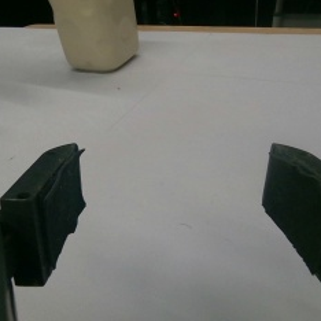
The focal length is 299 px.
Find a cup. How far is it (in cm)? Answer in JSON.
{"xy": [95, 26], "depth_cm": 32.8}
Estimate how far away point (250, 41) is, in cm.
38.6
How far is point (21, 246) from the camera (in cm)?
7.3
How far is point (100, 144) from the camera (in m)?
0.25
